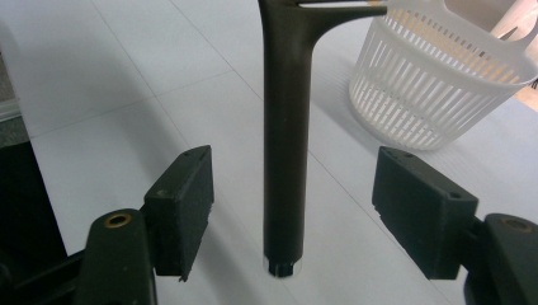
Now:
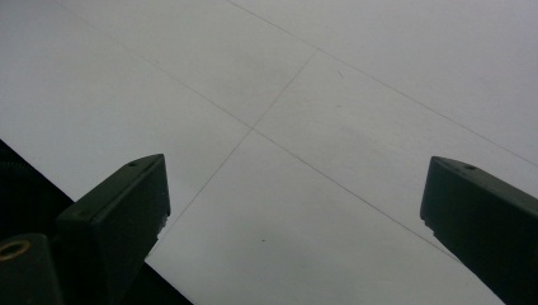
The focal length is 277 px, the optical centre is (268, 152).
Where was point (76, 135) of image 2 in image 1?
out of view
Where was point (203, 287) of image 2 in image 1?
out of view
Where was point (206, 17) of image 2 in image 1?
[341, 226]
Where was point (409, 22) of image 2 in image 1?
out of view
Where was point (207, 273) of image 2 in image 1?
out of view
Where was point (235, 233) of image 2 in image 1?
out of view
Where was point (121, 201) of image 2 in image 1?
on the gripper
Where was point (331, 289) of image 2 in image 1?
out of view
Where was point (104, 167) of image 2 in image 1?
out of view
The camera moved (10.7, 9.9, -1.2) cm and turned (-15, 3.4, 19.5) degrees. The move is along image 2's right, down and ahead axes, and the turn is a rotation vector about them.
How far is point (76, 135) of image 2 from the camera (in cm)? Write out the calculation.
Match in image 1: out of view, so can't triangulate
Depth ≈ 19.5 cm
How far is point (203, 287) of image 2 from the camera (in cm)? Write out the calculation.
Match in image 1: out of view, so can't triangulate
Depth ≈ 16.0 cm
